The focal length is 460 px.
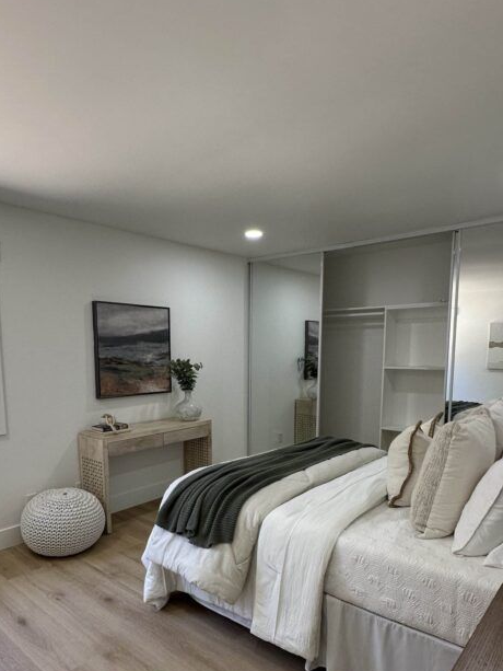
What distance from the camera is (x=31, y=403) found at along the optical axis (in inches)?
129

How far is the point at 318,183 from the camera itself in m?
2.95

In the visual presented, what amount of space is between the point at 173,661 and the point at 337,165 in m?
2.66

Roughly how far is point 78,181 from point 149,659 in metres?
2.63

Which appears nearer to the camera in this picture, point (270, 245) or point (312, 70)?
point (312, 70)

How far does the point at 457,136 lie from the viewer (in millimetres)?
2350

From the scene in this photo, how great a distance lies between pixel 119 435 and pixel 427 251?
3.25 meters

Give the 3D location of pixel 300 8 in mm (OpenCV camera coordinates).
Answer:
(132, -931, 1510)

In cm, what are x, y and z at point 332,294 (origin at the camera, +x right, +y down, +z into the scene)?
(84, -38, 499)

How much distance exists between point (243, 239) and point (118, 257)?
1.14 m

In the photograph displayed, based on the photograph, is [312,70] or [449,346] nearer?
[312,70]

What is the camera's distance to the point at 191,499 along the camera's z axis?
224 centimetres

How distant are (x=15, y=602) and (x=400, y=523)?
216 cm

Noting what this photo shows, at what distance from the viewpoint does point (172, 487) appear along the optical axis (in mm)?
2423

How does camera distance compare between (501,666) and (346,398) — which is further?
(346,398)

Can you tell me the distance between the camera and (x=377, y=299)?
4.82m

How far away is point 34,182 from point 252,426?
3325 millimetres

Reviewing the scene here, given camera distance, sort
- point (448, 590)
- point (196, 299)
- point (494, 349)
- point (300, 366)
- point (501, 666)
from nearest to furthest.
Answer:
1. point (501, 666)
2. point (448, 590)
3. point (494, 349)
4. point (196, 299)
5. point (300, 366)

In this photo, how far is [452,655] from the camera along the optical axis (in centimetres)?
155

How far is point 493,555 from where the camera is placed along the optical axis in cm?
161

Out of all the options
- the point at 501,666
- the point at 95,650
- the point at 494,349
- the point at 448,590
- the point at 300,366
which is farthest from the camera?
the point at 300,366

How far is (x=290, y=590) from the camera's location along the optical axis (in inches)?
73.5

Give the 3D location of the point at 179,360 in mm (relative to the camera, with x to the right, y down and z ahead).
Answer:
(-696, 266, 4333)
